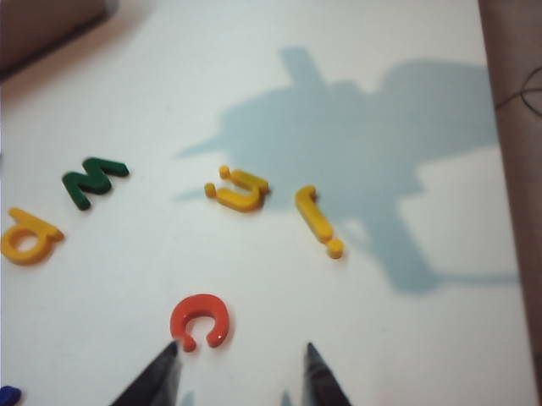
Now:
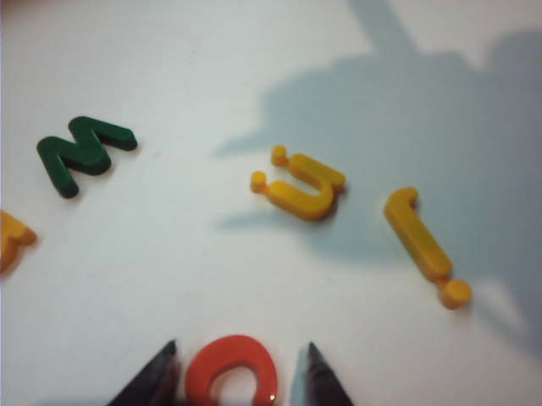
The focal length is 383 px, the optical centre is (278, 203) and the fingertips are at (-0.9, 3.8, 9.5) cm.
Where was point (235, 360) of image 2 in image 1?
[200, 309]
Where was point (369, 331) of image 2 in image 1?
[281, 278]
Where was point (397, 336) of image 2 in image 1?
[298, 278]
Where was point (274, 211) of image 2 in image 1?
[221, 209]
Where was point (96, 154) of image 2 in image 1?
[101, 180]
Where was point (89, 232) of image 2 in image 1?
[98, 230]
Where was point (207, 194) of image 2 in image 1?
[176, 201]
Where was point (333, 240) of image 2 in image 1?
[260, 224]
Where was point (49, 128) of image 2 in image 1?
[69, 166]
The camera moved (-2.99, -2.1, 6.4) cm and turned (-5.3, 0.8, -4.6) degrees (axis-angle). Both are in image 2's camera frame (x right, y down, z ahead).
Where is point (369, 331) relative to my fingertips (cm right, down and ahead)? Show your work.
Same point in image 1: (281, 278)
Lens distortion: small
With the camera's turn undone = (281, 278) rotated by (5.3, -0.8, 4.6) degrees = (271, 242)
Disparity in x = 271 - 369 = -98 px
Pixels from centre = 271 - 278 = -7 px
Depth = (focal length * move right - pixels from centre * move ahead) / disparity = (383 * (-2.99) - (-7) * 6.4) / (-98) = (-1145.17 - (-44.8)) / (-98) = -1100.37 / (-98) = 11.2 cm
Right of the camera = (x - centre x) * depth / focal length = (369 - 278) * 11.2 / 383 = 2.7 cm
Down from the camera = (y - centre y) * depth / focal length = (331 - 203) * 11.2 / 383 = 3.7 cm
Offset = (right, down, depth) - fingertips = (2.7, 3.7, 11.2) - (-0.9, 3.8, 9.5) = (3.6, -0.1, 1.7) cm
Is that point where the fingertips would close? no
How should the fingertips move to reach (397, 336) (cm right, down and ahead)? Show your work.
Same point in image 1: (298, 278)
Lens distortion: small
With the camera's turn undone = (298, 278) rotated by (5.3, -0.8, 4.6) degrees = (288, 243)
Disparity in x = 288 - 397 = -109 px
Pixels from centre = 288 - 278 = 10 px
Depth = (focal length * move right - pixels from centre * move ahead) / disparity = (383 * (-2.99) - 10 * 6.4) / (-109) = (-1145.17 - 64) / (-109) = -1209.17 / (-109) = 11.1 cm
Right of the camera = (x - centre x) * depth / focal length = (397 - 278) * 11.1 / 383 = 3.4 cm
Down from the camera = (y - centre y) * depth / focal length = (336 - 203) * 11.1 / 383 = 3.9 cm
Offset = (right, down, depth) - fingertips = (3.4, 3.9, 11.1) - (-0.9, 3.8, 9.5) = (4.3, 0.1, 1.6) cm
Is that point where the fingertips would close? maybe
